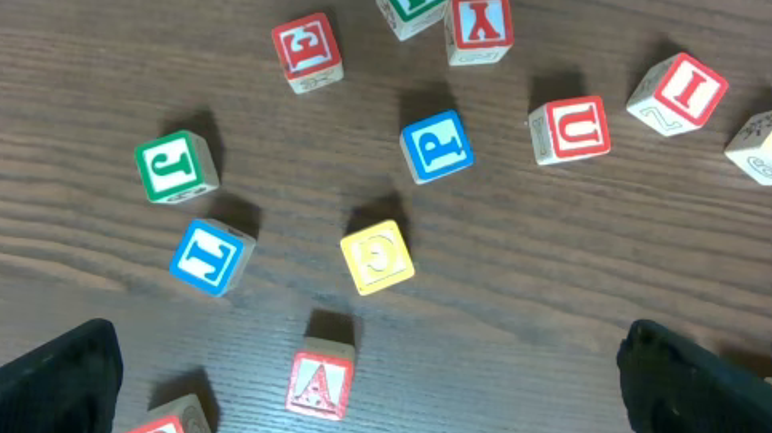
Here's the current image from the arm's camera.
The yellow cube at x=373, y=246: how far in front of the fingers, along the direction the hand points? [centimeters] Answer in JSON. Answer: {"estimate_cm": 14.7}
The red-lettered cube at x=302, y=37 is the target. How far do I shift sideways and vertically to align? [centimeters] Answer in JSON. Count right and down as positive. Answer: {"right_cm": -3.2, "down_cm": -1.3}
How close are the fingertips to the green-lettered cube at x=175, y=157, distance-wise? [centimeters] Answer in JSON. Answer: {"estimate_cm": 20.0}
How far should I advance the hand so its fingertips are level with the red-lettered cube at x=302, y=37? [centimeters] Answer in JSON. Answer: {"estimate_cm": 20.3}
